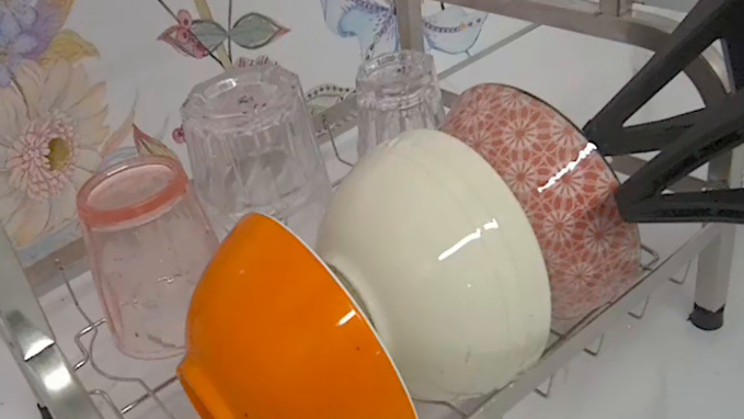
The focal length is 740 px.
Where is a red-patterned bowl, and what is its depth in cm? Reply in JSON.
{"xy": [564, 185], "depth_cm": 30.1}
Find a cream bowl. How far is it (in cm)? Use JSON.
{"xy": [426, 231], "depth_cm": 28.3}
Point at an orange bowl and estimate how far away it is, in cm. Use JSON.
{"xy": [287, 373], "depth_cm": 25.4}
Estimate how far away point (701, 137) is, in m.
0.258
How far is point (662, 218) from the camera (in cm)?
28.0
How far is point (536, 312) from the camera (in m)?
0.284
